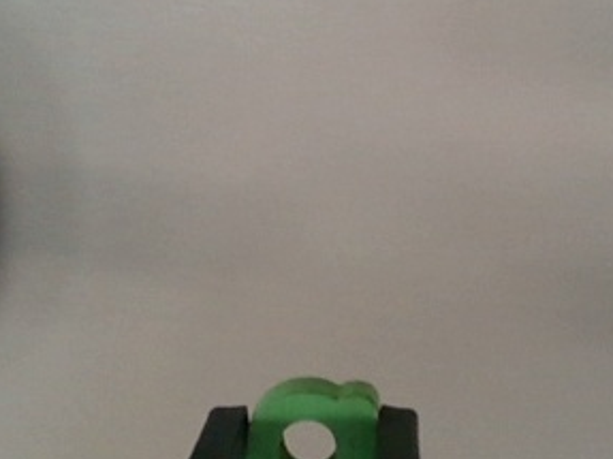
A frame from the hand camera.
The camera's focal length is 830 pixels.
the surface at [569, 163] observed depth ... 267 mm.
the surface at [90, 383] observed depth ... 328 mm.
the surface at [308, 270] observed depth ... 296 mm.
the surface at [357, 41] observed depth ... 266 mm.
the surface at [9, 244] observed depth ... 313 mm.
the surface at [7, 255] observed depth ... 314 mm.
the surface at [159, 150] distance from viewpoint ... 290 mm.
